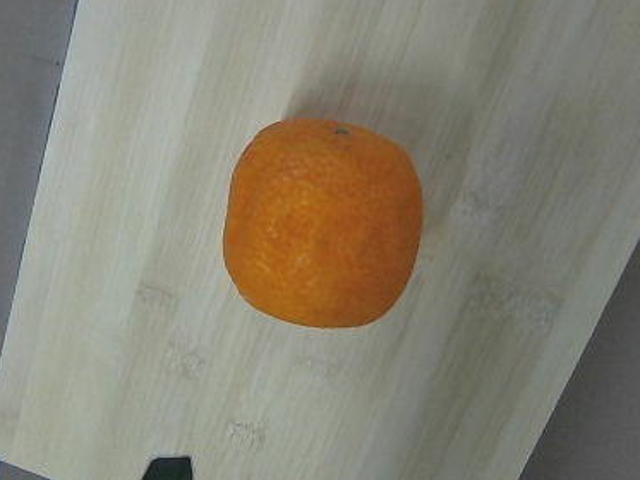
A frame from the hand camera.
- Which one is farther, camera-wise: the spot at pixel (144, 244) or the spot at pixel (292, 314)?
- The spot at pixel (144, 244).
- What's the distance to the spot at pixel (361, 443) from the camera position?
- Approximately 35.3 centimetres.
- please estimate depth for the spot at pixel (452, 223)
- Looks like 30.7 centimetres.
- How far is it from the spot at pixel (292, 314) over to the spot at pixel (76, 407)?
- Around 15.6 centimetres.
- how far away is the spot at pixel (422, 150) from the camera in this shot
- Depth: 29.8 centimetres.
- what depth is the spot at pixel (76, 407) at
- Estimated at 37.4 centimetres.
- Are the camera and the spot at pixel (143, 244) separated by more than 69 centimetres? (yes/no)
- No
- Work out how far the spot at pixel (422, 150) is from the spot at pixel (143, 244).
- I'd say 12.4 centimetres.
